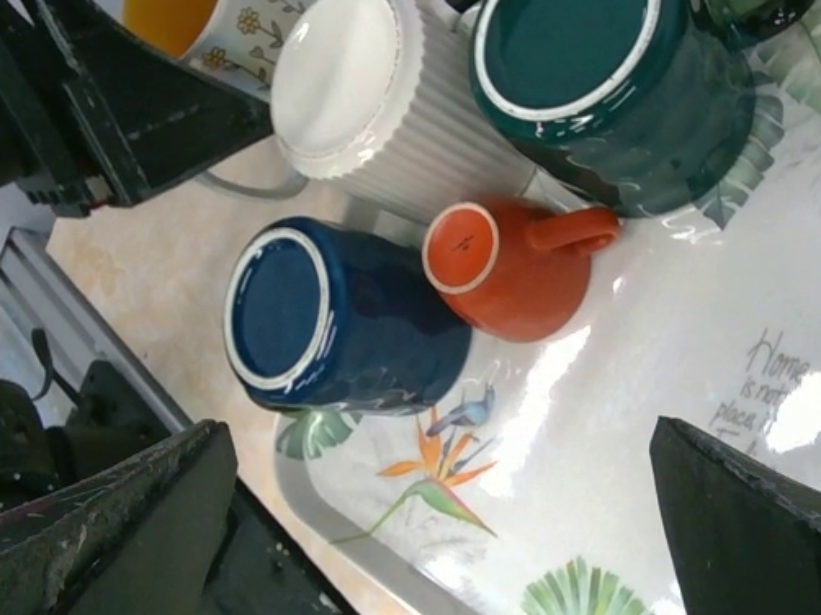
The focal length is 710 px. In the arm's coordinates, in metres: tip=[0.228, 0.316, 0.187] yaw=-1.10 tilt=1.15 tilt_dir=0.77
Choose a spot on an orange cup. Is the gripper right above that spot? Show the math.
Orange cup: pixel (504, 249)
Where the gripper would land: (676, 451)
Offset right in the image: about -0.046 m
Offset up in the image: about 0.078 m
Image right, in the arm's axes = (cos(yaw), sin(yaw)) = (cos(-1.10), sin(-1.10)) = (0.454, -0.891)
Image up, in the arm's axes = (-sin(yaw), cos(yaw)) = (0.891, 0.454)
Move = offset right * image right + offset up * image up = -0.046 * (0.454, -0.891) + 0.078 * (0.891, 0.454) = (0.049, 0.076) m
Target = tip + move = (0.228, 0.316) + (0.049, 0.076) = (0.277, 0.392) m
Length of the move = sqrt(0.049^2 + 0.076^2) = 0.090 m
Lined up (within 0.02 m)? 0.090 >= 0.02, so no
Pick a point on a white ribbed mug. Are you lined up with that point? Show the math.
White ribbed mug: pixel (385, 133)
Where the gripper would land: (676, 451)
Offset right in the image: about -0.074 m
Offset up in the image: about 0.117 m
Image right, in the arm's axes = (cos(yaw), sin(yaw)) = (cos(-1.10), sin(-1.10)) = (0.454, -0.891)
Image up, in the arm's axes = (-sin(yaw), cos(yaw)) = (0.891, 0.454)
Move = offset right * image right + offset up * image up = -0.074 * (0.454, -0.891) + 0.117 * (0.891, 0.454) = (0.071, 0.119) m
Target = tip + move = (0.228, 0.316) + (0.071, 0.119) = (0.299, 0.435) m
Length of the move = sqrt(0.071^2 + 0.119^2) = 0.139 m
Lined up (within 0.02 m)? 0.139 >= 0.02, so no
